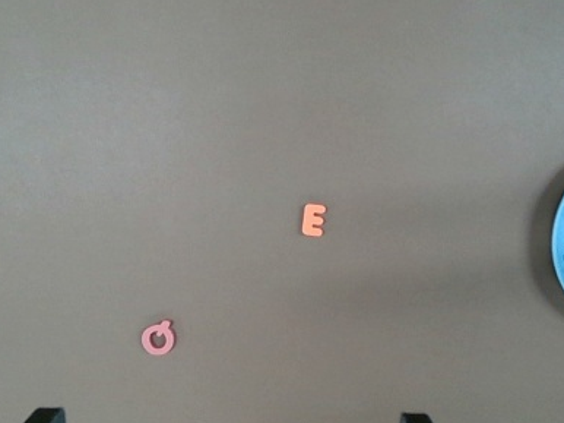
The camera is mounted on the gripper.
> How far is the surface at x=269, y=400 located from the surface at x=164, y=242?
Estimated: 0.201 meters.
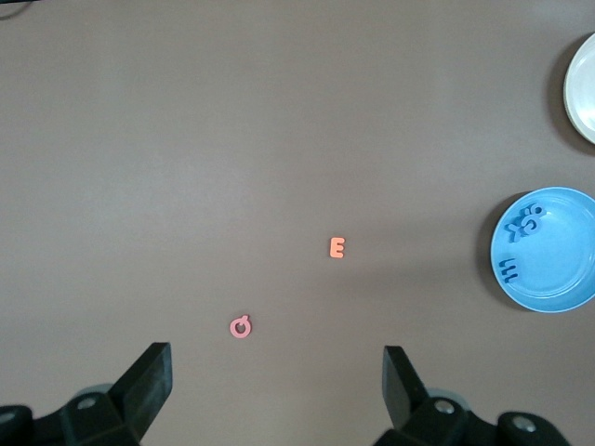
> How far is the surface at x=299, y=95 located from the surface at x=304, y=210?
Estimated: 0.181 meters.
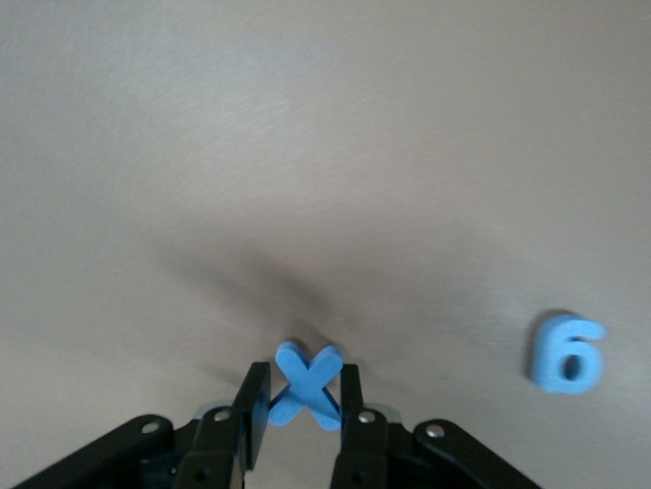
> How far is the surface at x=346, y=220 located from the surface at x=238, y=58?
Estimated: 0.074 meters.
